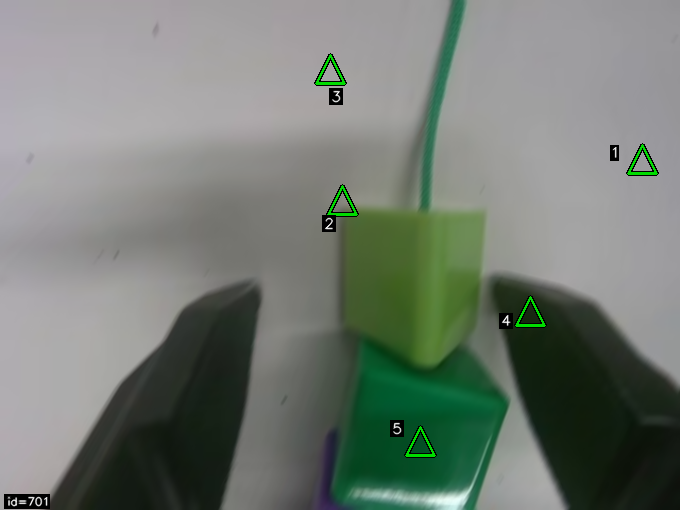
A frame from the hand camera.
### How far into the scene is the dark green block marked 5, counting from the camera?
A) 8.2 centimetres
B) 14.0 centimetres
A) 8.2 centimetres

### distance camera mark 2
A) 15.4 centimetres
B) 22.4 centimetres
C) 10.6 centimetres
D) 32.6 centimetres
C) 10.6 centimetres

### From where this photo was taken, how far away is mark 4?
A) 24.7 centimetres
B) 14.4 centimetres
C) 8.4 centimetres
C) 8.4 centimetres

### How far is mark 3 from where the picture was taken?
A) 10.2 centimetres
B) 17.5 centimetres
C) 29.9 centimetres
A) 10.2 centimetres

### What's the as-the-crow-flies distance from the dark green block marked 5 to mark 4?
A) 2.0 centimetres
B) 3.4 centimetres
B) 3.4 centimetres

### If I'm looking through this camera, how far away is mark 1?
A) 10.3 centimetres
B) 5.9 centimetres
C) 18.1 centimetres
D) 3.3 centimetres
A) 10.3 centimetres

